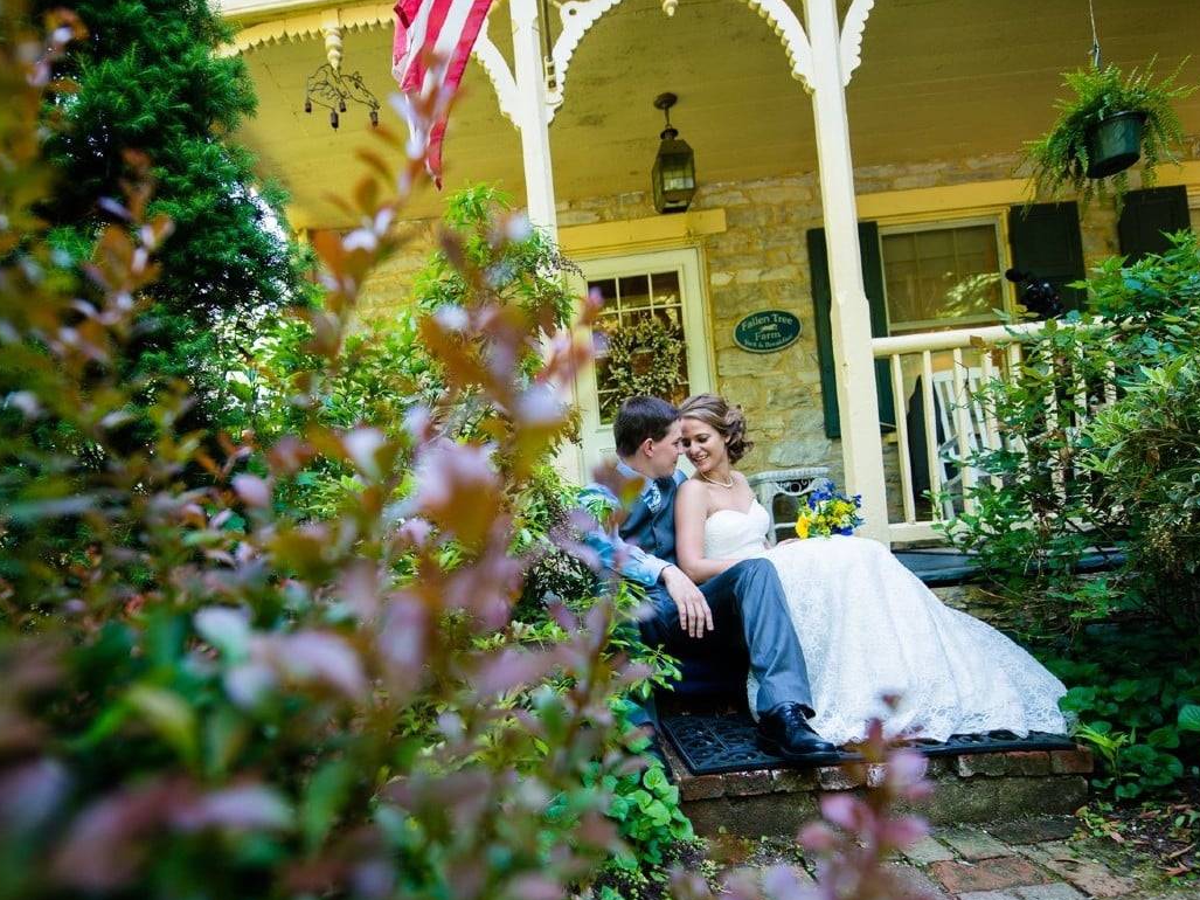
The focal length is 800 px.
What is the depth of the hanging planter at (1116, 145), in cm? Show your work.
Endpoints: (1116, 112), (1116, 176)
Actual size ≈ 28.6 cm
Size in pixels = 176 − 112 = 64 px
Distance = focal length × actual size / size in pixels = 800 × 28.6 / 64 = 357.5 cm
